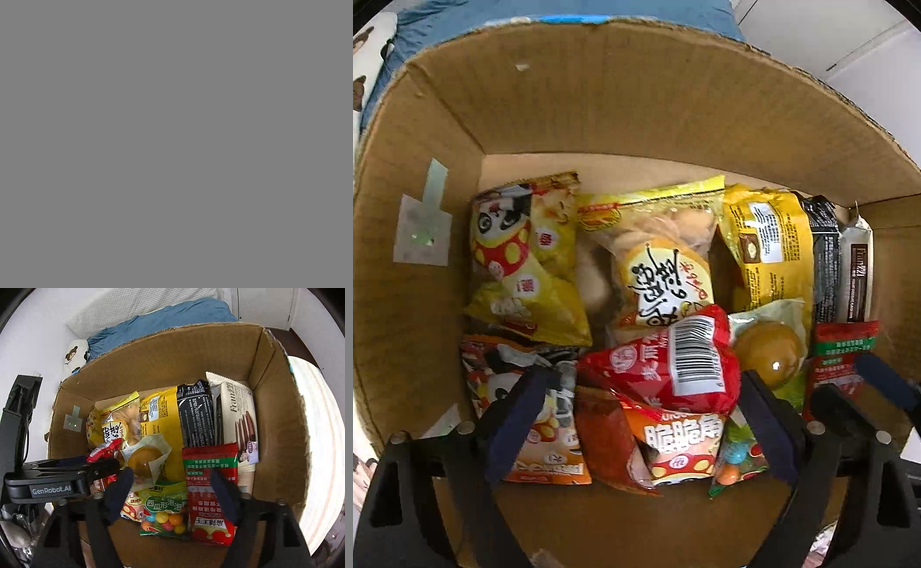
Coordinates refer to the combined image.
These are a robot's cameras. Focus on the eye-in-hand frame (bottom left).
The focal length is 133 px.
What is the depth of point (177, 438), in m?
0.17
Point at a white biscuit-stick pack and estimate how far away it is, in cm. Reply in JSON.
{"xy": [235, 417], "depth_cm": 14.0}
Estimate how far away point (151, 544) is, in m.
0.14
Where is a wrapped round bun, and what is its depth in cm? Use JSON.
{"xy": [144, 460], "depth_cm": 16.0}
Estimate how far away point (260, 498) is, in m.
0.13
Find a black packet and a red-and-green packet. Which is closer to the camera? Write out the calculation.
Black packet: pixel (196, 418), depth ~ 16.1 cm
Red-and-green packet: pixel (206, 467), depth ~ 13.5 cm
Compare the depths: 13.5 < 16.1
Closer: red-and-green packet
